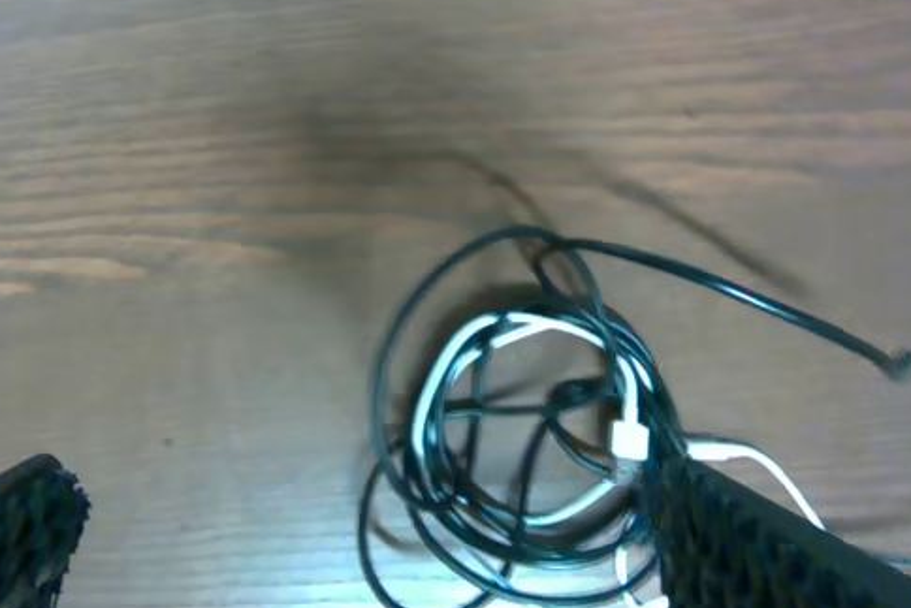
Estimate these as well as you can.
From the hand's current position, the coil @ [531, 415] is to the right.
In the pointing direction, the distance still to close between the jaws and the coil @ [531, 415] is six inches.
